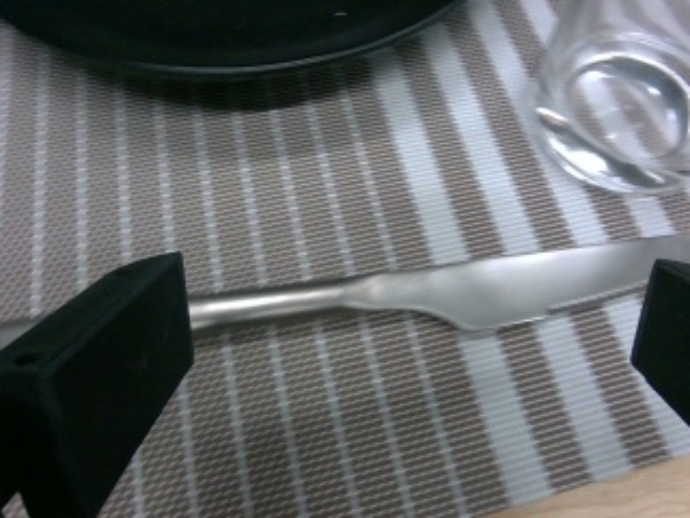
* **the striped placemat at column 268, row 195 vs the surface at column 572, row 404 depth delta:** 2.7 centimetres
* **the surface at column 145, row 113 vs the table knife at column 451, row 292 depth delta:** 3.2 centimetres
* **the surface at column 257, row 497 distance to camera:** 11.7 centimetres
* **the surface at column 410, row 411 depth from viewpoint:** 12.5 centimetres
